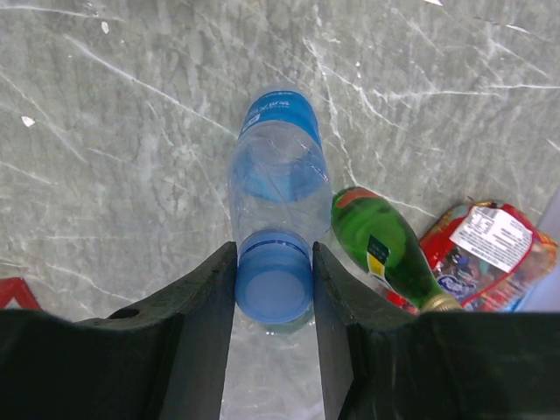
the red-and-white packet at [486, 244] distance along gripper axis (mm) = 146
side shift to align with the plain blue cap at [275, 288] (mm; count right as positive) = 1
the red-and-white packet at [486, 244] L-R distance from jaws (mm; use signs: + is right) = 239
